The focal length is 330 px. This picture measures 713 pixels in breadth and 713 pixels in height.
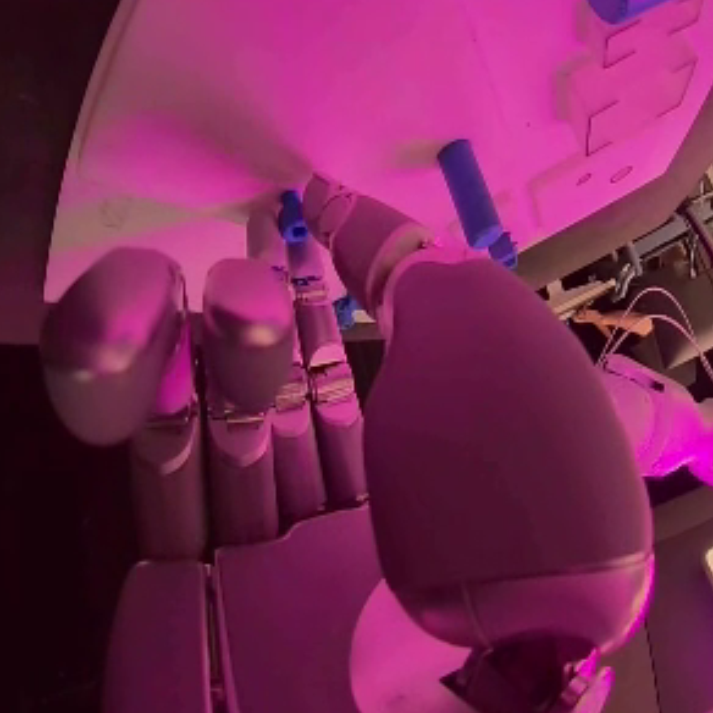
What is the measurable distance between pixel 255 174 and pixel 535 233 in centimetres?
27.9

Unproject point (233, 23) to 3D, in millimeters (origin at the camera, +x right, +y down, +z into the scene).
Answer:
(-34, -69, 65)

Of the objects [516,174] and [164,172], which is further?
[516,174]

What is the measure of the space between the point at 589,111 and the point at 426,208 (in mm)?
104

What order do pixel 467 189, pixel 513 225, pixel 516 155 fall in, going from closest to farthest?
pixel 467 189 < pixel 516 155 < pixel 513 225

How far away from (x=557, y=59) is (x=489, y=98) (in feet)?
0.12

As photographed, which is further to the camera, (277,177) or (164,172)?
(277,177)

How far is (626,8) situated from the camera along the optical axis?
4.6cm

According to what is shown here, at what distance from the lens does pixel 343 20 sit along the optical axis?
0.245ft

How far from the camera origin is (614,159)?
178 mm

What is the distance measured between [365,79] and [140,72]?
7.2cm

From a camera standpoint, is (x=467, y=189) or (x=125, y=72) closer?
(x=125, y=72)

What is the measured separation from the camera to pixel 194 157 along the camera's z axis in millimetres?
100

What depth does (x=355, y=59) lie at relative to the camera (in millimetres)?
88

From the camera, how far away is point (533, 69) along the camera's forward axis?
10.5 centimetres

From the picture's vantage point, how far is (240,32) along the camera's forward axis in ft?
0.22

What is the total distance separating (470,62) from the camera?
9.8 cm

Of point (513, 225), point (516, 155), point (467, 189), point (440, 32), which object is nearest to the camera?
point (440, 32)

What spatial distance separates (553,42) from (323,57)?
0.311ft

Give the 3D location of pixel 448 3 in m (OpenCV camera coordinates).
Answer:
(0.028, -0.088, 0.075)

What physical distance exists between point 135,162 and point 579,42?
180 mm

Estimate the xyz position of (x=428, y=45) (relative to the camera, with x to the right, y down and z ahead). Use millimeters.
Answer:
(24, -85, 89)

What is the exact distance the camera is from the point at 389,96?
10.6 cm
